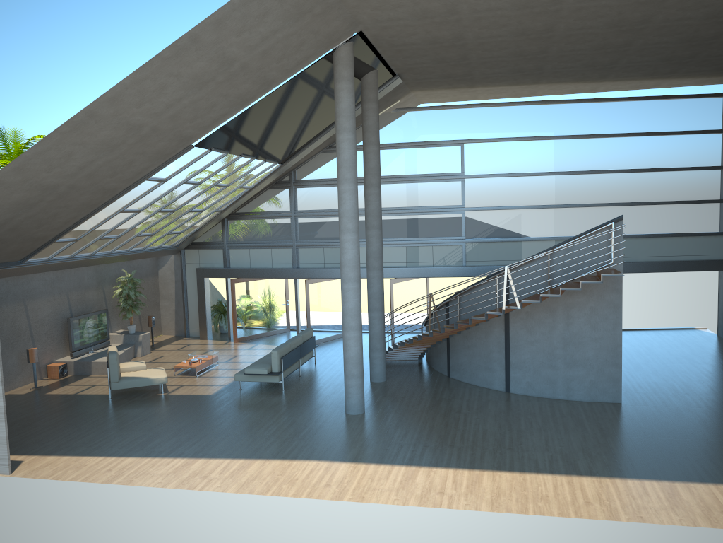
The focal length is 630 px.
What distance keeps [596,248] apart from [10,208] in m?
10.5

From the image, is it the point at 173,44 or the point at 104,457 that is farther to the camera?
the point at 104,457

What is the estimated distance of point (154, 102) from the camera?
9638 millimetres

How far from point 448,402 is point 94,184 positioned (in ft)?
26.0

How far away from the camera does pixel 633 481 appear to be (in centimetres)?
868

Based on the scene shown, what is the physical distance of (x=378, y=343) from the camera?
14151 millimetres

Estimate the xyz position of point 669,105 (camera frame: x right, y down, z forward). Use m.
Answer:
(8.31, -4.47, 16.89)

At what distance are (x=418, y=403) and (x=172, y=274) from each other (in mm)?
11142

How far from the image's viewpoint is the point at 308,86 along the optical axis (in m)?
12.4

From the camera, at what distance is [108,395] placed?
13.8 m

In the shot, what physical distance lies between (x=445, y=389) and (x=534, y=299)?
123 inches

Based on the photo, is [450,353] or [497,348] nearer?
[497,348]

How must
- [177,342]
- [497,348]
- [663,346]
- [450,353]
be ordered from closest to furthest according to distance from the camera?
[497,348]
[450,353]
[663,346]
[177,342]

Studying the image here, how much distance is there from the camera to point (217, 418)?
1203 centimetres

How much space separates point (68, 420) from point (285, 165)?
8359 mm

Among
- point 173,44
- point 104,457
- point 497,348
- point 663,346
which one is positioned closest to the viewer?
point 173,44

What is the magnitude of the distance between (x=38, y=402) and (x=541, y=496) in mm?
10663

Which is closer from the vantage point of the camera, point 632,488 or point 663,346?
point 632,488

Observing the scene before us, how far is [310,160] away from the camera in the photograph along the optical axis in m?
18.3

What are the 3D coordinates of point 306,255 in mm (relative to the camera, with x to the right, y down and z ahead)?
(-1649, -473, 18624)

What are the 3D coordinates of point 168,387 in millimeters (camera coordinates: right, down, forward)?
(-4435, 2651, 14381)

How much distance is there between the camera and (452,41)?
12267 mm

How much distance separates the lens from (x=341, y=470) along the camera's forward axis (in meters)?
9.39
